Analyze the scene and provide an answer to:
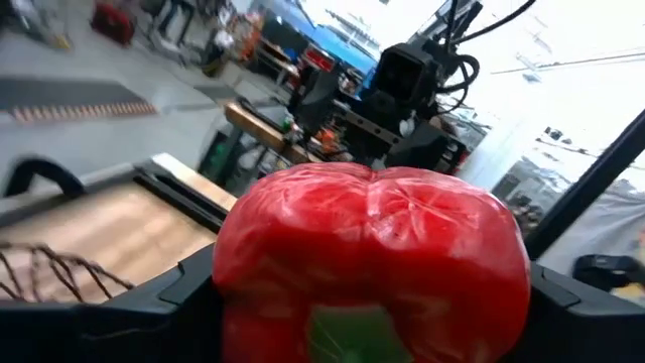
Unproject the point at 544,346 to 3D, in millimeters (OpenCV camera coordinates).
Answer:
(42, 31, 61)

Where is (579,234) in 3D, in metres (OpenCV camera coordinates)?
(2.079, 0.408, 2.627)

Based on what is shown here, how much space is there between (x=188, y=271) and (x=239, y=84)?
17.925ft

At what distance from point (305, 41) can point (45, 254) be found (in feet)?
16.381

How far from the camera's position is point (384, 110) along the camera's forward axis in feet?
1.071

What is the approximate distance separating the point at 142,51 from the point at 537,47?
5.455 meters

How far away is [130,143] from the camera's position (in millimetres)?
2532

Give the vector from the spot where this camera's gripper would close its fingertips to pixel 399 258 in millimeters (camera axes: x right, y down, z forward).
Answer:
(4, -5, -49)

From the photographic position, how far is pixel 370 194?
0.241ft

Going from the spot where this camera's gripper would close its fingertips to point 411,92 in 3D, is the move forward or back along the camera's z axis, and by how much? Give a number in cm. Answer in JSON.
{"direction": "forward", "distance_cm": 20.6}

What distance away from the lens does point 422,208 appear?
7.0cm

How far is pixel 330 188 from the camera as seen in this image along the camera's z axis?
74 mm

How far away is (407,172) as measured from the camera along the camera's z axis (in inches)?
3.43

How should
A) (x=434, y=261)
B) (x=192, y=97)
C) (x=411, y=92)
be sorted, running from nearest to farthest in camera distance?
(x=434, y=261) → (x=411, y=92) → (x=192, y=97)

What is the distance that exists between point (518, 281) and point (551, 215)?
66.4 centimetres

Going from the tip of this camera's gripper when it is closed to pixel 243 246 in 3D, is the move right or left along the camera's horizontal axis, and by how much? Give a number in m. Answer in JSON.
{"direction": "left", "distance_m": 0.027}

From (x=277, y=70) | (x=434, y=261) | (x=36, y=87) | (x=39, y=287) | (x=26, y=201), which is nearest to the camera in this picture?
(x=434, y=261)

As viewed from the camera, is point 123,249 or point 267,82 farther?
point 267,82

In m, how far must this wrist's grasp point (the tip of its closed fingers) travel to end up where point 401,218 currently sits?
0.044

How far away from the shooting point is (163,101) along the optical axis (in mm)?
3661

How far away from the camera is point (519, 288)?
0.203ft

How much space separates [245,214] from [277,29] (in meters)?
5.376

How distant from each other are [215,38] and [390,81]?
5.451 meters

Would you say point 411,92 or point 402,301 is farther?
point 411,92

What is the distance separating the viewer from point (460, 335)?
0.202 feet

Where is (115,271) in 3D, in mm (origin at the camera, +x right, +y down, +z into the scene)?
(-293, 123, 454)

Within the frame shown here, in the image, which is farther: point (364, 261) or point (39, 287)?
point (39, 287)
